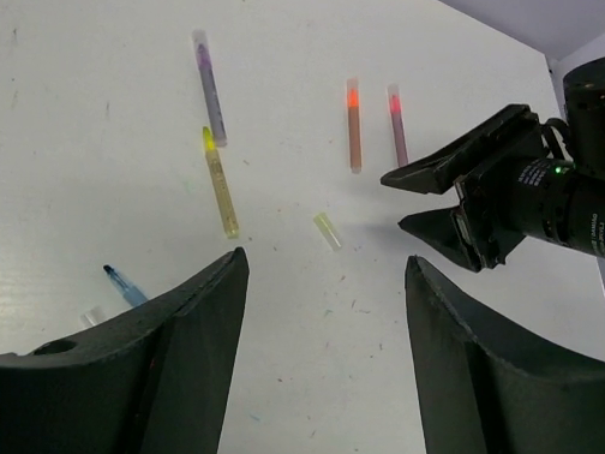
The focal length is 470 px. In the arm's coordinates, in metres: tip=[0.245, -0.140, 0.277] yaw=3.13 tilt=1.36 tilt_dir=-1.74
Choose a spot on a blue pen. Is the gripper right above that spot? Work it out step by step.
Blue pen: at (132, 294)
Spot straight below the gripper: (133, 350)
Gap right in the picture ≈ -0.009 m
Gap up in the picture ≈ 0.040 m
Picture right, in the arm's axes = (cos(yaw), sin(yaw)) = (cos(3.13), sin(3.13)) = (-1.000, 0.012)
Picture up, in the arm's axes = (-sin(yaw), cos(yaw)) = (-0.012, -1.000)
Move = gap right · picture right + gap up · picture up = -0.009 · (-1.000, 0.012) + 0.040 · (-0.012, -1.000) = (0.009, -0.040) m
Goal = tip + move = (0.245, -0.140) + (0.009, -0.040) = (0.254, -0.180) m
Length of the move = √(0.009² + (-0.040)²) = 0.041 m
Lined up (within 0.02 m)? 0.041 ≥ 0.02, so no
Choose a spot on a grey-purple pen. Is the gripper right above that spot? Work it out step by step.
Grey-purple pen: at (198, 36)
Spot straight below the gripper: (133, 350)
Gap right in the picture ≈ 0.003 m
Gap up in the picture ≈ 0.301 m
Picture right, in the arm's axes = (cos(yaw), sin(yaw)) = (cos(3.13), sin(3.13)) = (-1.000, 0.012)
Picture up, in the arm's axes = (-sin(yaw), cos(yaw)) = (-0.012, -1.000)
Move = gap right · picture right + gap up · picture up = 0.003 · (-1.000, 0.012) + 0.301 · (-0.012, -1.000) = (-0.007, -0.301) m
Goal = tip + move = (0.245, -0.140) + (-0.007, -0.301) = (0.238, -0.441) m
Length of the move = √((-0.007)² + (-0.301)²) = 0.301 m
Lined up (within 0.02 m)? 0.301 ≥ 0.02, so no
